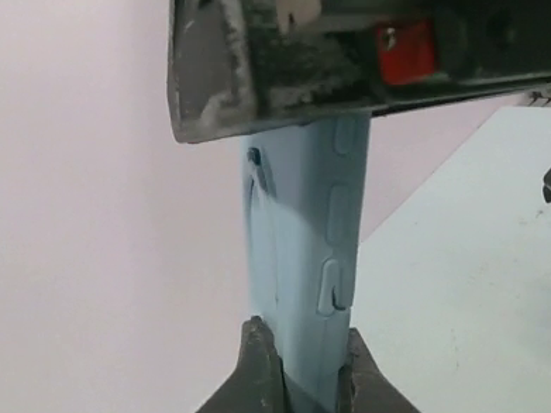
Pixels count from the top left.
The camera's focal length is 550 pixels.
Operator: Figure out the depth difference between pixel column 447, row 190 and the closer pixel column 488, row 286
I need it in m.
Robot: 0.193
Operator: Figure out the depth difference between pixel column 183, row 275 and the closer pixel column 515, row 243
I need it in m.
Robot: 0.165
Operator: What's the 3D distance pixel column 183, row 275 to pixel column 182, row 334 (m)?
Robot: 0.084
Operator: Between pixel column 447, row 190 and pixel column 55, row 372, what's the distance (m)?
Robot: 0.571
